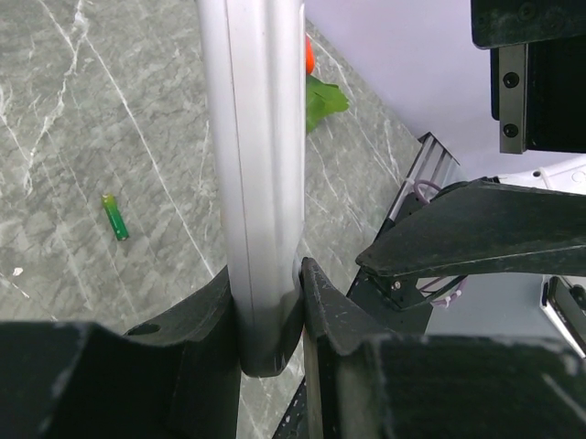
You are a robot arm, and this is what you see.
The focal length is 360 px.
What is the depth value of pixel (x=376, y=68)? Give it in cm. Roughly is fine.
Roughly 67 cm.
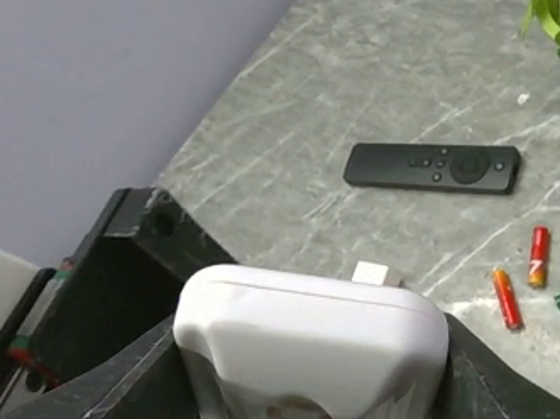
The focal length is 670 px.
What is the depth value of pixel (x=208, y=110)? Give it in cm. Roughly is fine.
Roughly 75 cm.
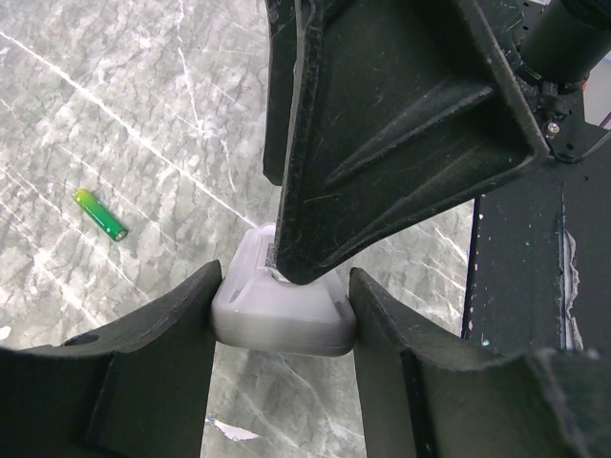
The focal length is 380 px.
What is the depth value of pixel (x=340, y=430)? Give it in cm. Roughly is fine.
Roughly 20 cm.
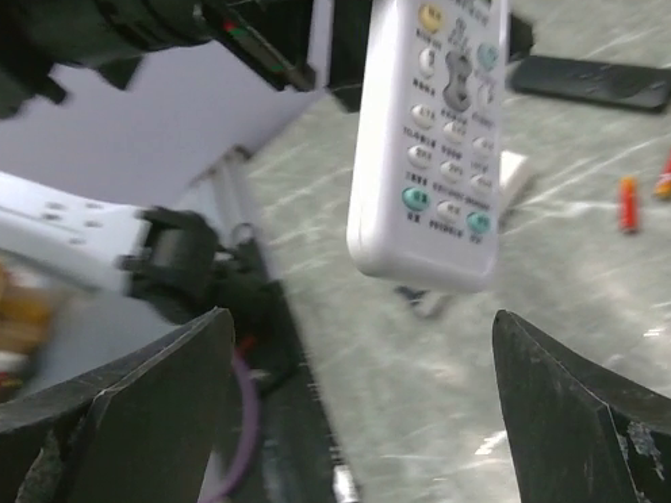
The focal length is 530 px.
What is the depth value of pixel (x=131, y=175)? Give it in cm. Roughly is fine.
Roughly 75 cm.
